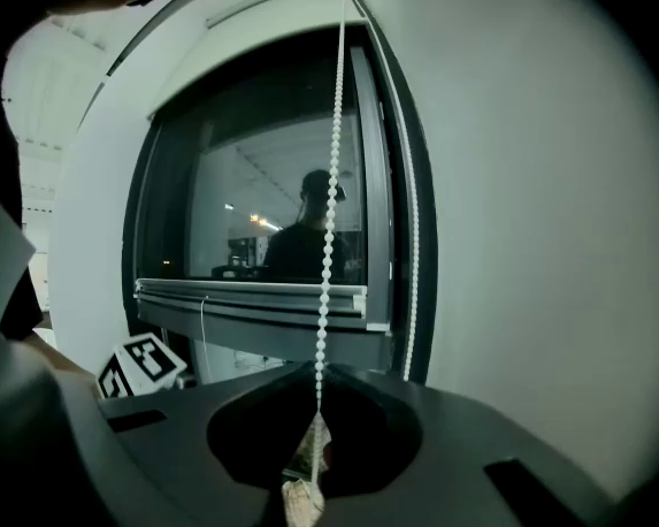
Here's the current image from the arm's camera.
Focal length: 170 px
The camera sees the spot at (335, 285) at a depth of 25.9 cm.
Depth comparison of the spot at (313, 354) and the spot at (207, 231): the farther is the spot at (207, 231).
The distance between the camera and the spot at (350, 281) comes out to 26.2 cm.
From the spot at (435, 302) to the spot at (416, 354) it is 6.9 cm.
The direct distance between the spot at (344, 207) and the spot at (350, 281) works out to 11.6 cm.
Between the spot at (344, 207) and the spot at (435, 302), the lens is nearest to the spot at (435, 302).
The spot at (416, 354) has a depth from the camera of 18.7 cm.
